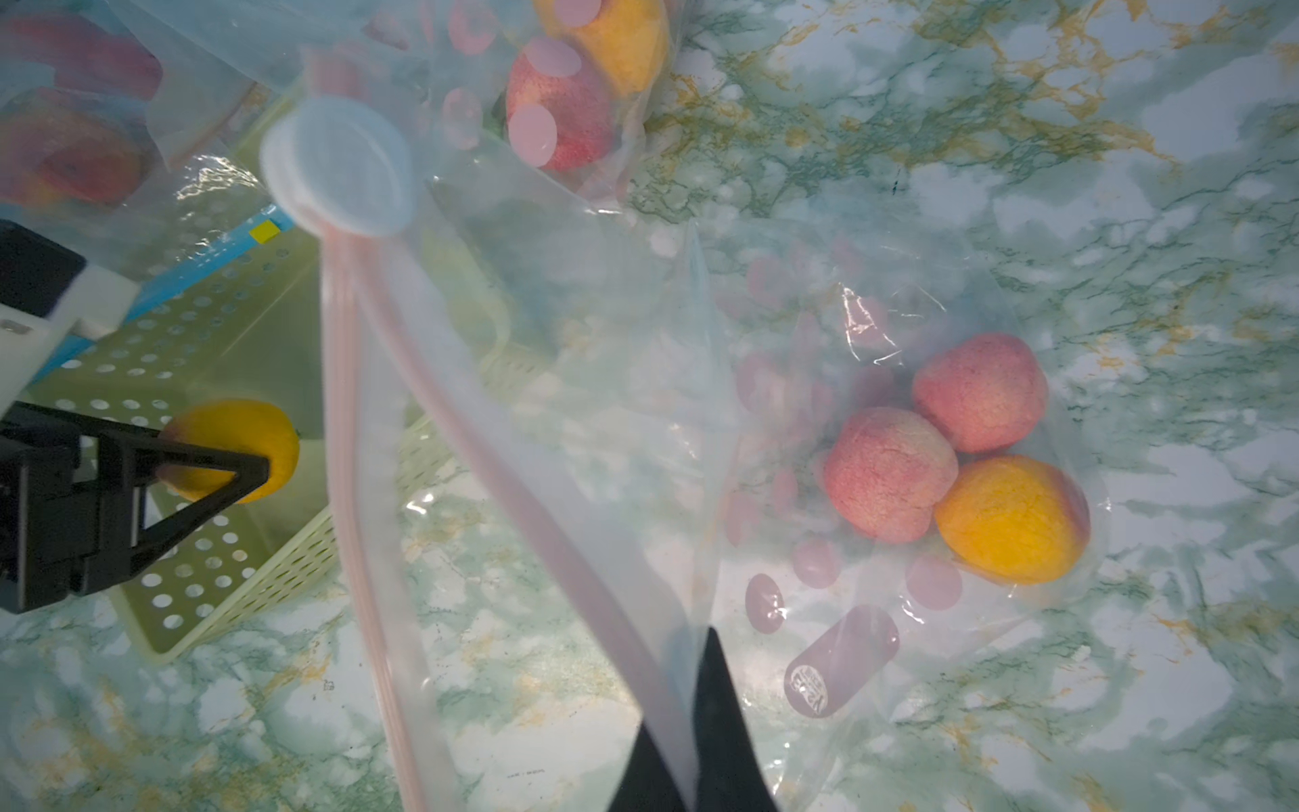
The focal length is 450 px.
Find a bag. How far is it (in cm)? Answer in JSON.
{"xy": [917, 503], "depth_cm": 23.9}
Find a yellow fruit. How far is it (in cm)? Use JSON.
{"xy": [1012, 511], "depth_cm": 21.9}
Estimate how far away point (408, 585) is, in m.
0.328
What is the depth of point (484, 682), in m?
0.316
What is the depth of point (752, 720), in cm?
28.8
